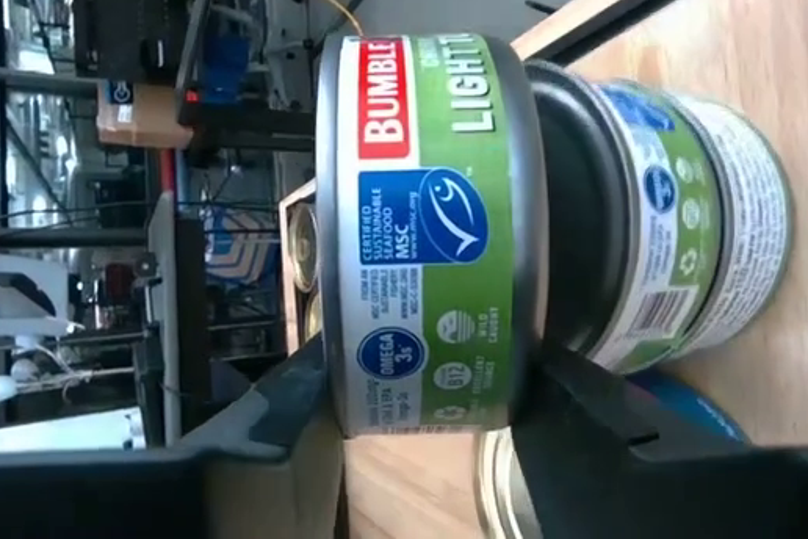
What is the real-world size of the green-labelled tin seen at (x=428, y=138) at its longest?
69 millimetres

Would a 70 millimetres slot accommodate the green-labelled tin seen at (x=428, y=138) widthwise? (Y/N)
Y

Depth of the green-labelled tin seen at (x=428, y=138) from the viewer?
76 millimetres

